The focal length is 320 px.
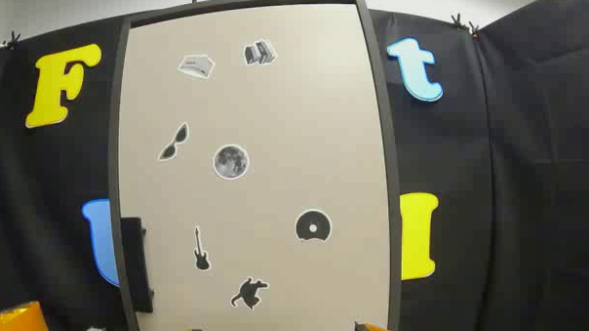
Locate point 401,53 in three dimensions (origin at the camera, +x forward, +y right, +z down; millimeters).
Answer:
(950, 361, -430)

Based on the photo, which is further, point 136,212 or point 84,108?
point 84,108

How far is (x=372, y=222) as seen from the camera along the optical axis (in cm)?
36.1

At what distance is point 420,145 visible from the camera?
0.917m

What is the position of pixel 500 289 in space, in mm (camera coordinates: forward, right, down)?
(835, 731, 462)

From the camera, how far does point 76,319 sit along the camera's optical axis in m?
0.691

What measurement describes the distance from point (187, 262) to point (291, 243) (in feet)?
0.433

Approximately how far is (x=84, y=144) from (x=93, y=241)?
333 mm

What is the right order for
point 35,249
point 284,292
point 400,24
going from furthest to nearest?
point 400,24, point 35,249, point 284,292

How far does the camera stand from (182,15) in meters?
0.402

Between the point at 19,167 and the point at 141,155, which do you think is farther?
the point at 19,167

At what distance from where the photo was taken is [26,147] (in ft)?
2.478

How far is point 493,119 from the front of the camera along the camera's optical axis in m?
0.961

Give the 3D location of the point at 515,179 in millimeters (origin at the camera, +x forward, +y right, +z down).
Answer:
(860, 742, 33)

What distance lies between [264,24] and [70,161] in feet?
2.529

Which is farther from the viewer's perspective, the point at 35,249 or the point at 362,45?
the point at 35,249

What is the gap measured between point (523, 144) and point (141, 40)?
1.081m

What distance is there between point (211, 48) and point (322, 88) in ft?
0.540

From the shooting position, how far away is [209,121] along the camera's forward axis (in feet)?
1.241

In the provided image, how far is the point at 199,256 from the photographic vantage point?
35.5 cm

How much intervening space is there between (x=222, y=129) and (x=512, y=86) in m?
1.025

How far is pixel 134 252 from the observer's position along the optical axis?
34.5cm

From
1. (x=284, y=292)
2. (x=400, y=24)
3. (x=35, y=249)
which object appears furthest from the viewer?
(x=400, y=24)
